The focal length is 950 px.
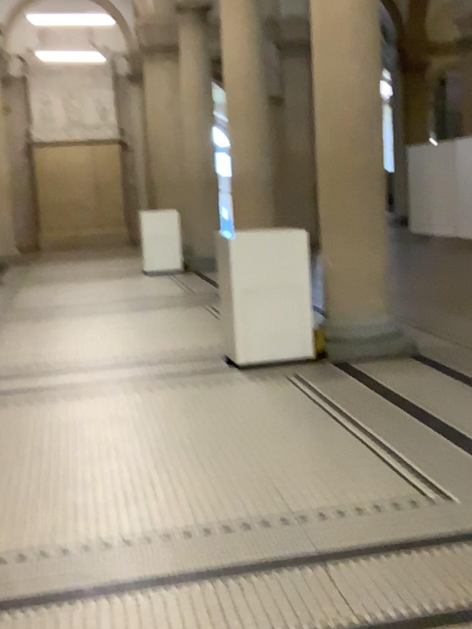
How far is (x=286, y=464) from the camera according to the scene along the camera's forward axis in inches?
179

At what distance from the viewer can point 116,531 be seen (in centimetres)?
395

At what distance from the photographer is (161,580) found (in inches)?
134

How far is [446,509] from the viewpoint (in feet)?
12.7

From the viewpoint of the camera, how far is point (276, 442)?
4.87 meters

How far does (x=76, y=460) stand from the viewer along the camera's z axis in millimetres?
4826

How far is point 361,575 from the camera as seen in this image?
3.30m

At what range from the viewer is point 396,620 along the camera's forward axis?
295 cm

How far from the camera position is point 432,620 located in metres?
2.93
